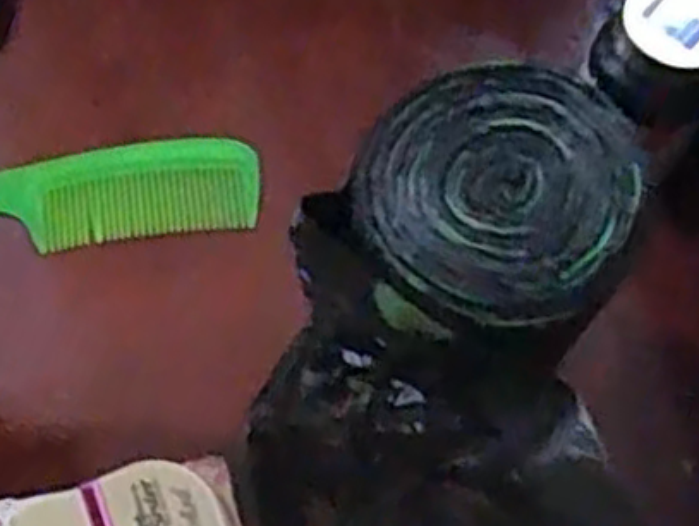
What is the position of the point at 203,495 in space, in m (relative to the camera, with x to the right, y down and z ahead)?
(-0.051, 0.081, 0.382)

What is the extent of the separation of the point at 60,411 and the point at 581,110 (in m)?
0.262

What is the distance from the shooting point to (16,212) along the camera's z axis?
514mm

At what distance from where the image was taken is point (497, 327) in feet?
1.166

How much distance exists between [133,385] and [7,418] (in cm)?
5.8

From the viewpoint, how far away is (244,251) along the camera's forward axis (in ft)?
1.703

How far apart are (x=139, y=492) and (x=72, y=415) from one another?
117 mm

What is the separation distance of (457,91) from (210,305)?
0.179 meters

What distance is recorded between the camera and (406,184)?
1.206 ft

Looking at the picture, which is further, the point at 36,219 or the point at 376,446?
the point at 36,219

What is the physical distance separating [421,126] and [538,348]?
3.29 inches

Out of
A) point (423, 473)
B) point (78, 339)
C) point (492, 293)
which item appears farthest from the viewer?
point (78, 339)

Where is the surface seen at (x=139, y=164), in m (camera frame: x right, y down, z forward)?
(-0.098, -0.046, 0.519)

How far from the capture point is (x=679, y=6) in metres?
0.459

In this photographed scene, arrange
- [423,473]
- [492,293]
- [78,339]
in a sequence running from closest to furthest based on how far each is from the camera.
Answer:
[492,293] → [423,473] → [78,339]

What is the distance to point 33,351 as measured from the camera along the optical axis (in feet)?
1.633

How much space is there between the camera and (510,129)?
38.0 cm

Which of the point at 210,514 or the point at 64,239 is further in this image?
the point at 64,239

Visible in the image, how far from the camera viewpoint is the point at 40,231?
51.2 centimetres

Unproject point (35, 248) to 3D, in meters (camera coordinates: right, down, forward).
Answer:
(-0.146, -0.007, 0.510)

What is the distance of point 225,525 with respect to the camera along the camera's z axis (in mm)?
380
